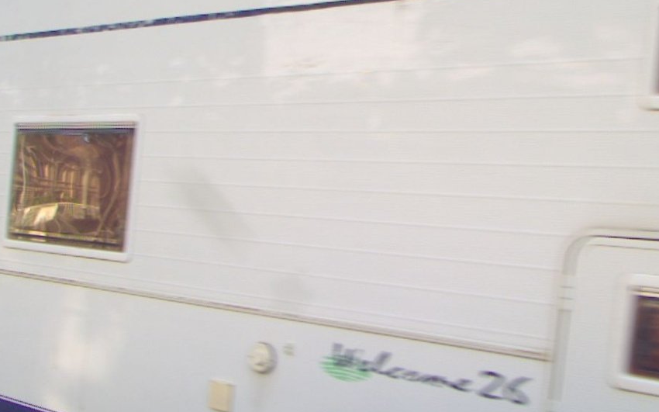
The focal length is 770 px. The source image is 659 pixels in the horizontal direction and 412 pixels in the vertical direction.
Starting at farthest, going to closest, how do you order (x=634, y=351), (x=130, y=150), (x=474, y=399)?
(x=130, y=150)
(x=474, y=399)
(x=634, y=351)

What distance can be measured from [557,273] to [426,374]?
1.83ft

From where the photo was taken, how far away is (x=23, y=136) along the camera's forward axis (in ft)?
13.1

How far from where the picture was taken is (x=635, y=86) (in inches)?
89.2

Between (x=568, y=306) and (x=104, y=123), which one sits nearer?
(x=568, y=306)

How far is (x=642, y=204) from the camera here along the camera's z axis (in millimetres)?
2223

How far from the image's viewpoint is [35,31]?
3.99 meters

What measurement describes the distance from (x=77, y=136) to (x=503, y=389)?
2467 mm

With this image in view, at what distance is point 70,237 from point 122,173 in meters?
0.46

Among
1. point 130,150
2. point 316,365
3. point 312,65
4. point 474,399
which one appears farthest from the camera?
point 130,150

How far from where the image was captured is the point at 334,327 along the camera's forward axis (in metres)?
2.75

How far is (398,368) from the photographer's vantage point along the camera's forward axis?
2581 millimetres

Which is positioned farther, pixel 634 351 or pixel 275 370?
pixel 275 370

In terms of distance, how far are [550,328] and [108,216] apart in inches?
83.1

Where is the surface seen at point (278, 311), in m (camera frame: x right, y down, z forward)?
(-0.19, 0.39, 2.92)

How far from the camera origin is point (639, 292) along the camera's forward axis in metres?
2.12

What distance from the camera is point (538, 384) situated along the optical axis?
2297 millimetres

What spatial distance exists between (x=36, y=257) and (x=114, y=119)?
0.79 meters

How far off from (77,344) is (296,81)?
1585 millimetres

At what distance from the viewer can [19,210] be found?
3.94 metres

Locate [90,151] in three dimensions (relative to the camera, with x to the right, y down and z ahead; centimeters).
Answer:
(-110, -23, 367)

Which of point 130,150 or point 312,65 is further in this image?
point 130,150

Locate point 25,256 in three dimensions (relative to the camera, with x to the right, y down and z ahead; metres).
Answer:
(-1.48, 0.25, 3.85)
